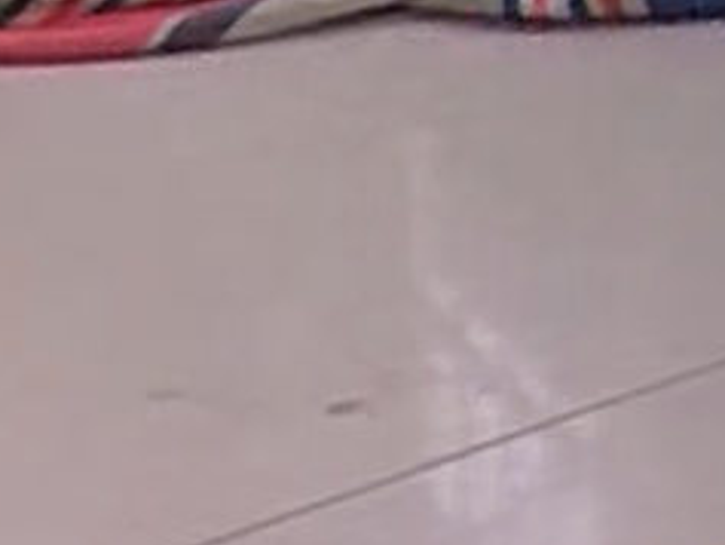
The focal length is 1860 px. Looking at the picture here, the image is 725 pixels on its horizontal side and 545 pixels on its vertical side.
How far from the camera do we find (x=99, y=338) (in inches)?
31.46

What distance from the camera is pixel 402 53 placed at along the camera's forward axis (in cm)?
103.0

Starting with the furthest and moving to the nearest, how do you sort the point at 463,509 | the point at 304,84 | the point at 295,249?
the point at 304,84, the point at 295,249, the point at 463,509

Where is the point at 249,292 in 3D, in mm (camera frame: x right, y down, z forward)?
(-49, 9, 800)

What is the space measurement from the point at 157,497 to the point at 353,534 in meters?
0.079

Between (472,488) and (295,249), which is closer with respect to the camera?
(472,488)

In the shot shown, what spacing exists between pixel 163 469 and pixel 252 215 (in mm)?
136

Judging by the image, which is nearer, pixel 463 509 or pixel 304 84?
pixel 463 509

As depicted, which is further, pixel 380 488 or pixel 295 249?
pixel 295 249

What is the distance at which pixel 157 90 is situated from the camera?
1.033 meters

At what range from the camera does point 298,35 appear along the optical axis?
102.5 cm

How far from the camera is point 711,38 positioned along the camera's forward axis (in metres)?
1.052

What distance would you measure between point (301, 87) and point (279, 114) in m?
0.058

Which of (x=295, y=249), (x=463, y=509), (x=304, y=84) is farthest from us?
(x=304, y=84)

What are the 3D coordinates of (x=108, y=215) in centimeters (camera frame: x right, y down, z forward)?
(-11.5, -2.6, 83.8)

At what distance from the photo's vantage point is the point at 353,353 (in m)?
0.779

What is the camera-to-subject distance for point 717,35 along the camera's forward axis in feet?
3.446

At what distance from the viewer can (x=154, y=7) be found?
41.30 inches

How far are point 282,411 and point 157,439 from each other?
0.052 metres

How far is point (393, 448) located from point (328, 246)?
0.357 feet

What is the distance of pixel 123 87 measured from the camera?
1.040 m

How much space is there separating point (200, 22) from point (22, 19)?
9.9cm

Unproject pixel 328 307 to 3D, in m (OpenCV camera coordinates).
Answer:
(-0.014, 0.015, 0.791)
